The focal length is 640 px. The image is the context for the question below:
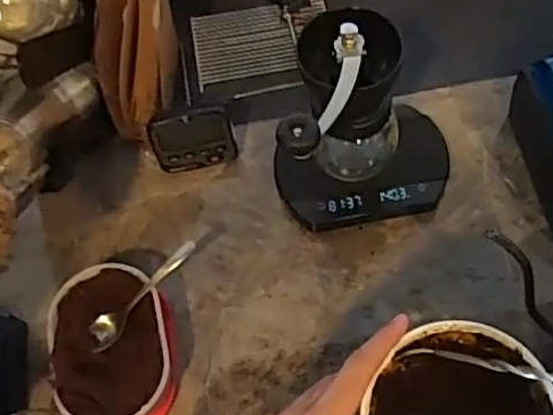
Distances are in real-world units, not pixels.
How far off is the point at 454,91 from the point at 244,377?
389 mm

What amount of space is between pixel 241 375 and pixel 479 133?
14.15 inches

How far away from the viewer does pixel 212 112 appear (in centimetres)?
67.3

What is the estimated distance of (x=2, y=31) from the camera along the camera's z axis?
604 millimetres

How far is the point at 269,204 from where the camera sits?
2.225ft

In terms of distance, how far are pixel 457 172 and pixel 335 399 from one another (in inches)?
14.73

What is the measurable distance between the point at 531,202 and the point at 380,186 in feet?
0.521

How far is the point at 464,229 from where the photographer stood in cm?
63.8

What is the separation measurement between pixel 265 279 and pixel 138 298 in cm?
12.1

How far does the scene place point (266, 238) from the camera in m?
0.662

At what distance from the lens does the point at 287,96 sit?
0.719 metres

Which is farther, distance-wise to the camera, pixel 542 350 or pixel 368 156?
pixel 368 156

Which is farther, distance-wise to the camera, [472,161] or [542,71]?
[472,161]

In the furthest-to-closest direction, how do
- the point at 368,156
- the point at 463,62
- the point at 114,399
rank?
the point at 463,62, the point at 368,156, the point at 114,399

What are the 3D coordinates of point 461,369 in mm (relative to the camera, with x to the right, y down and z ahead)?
(117, 103, 397)

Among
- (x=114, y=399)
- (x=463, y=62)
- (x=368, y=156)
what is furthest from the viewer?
(x=463, y=62)

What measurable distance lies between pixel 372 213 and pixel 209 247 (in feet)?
0.556

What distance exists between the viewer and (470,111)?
0.703m

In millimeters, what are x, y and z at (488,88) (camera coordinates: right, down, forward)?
(241, -136, 709)

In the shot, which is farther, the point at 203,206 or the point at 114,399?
the point at 203,206

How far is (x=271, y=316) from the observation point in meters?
0.625

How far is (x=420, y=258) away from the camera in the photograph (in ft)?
2.075

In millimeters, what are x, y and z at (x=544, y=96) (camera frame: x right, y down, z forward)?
(263, -110, 607)
